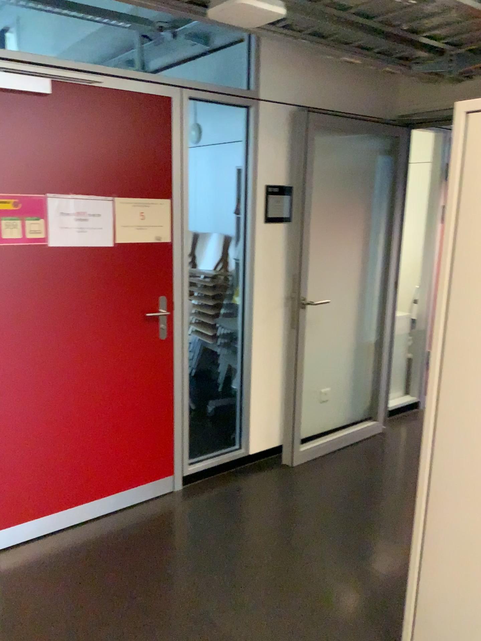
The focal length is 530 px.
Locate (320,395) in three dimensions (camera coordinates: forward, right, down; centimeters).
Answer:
(353, 54, 54)

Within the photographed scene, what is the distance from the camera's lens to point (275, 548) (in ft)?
8.28

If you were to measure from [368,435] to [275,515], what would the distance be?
47.8 inches

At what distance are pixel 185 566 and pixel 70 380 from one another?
100 cm

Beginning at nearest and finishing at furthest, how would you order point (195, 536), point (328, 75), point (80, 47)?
point (195, 536)
point (328, 75)
point (80, 47)

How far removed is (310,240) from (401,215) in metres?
0.77

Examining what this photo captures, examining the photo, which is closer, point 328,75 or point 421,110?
point 328,75

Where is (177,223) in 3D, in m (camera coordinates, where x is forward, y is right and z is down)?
(2.70, -0.31, -0.46)

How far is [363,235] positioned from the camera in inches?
139

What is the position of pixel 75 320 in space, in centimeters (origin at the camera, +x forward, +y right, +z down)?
(249, -77, 3)

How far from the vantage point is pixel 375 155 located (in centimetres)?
345

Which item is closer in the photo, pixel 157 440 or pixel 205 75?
pixel 157 440

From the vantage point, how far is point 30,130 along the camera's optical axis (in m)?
2.21

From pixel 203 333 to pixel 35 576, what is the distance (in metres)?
2.41

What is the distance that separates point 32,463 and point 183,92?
1.90 meters

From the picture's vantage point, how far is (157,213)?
2643 millimetres

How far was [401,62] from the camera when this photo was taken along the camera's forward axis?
2721 millimetres

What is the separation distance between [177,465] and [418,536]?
61.0 inches

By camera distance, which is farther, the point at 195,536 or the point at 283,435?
the point at 283,435

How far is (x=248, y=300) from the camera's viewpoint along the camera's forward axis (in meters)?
3.05

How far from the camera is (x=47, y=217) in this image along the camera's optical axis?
91.6 inches

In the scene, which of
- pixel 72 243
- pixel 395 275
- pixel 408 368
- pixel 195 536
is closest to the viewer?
pixel 72 243

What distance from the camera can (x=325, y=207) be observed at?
328 cm
